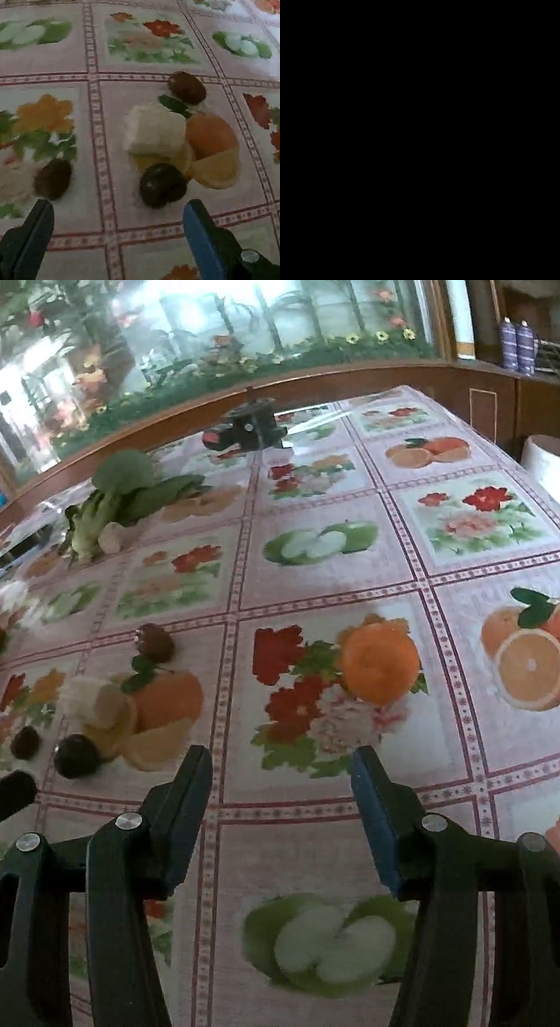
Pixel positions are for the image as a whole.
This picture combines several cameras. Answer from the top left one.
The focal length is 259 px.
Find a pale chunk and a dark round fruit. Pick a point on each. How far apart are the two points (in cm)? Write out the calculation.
Pale chunk: at (155, 130), depth ≈ 15.6 cm
Dark round fruit: at (162, 190), depth ≈ 14.3 cm
Offset across the image ≈ 3.4 cm
Depth offset = 15.6 - 14.3 = 1.3 cm
Distance = sqrt(offset across the image^2 + depth offset^2) = sqrt(3.4^2 + 1.3^2) = 3.6 cm
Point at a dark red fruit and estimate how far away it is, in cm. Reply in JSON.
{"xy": [187, 87], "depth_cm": 19.2}
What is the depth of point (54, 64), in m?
0.20
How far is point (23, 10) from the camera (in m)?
0.24
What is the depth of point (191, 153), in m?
0.18
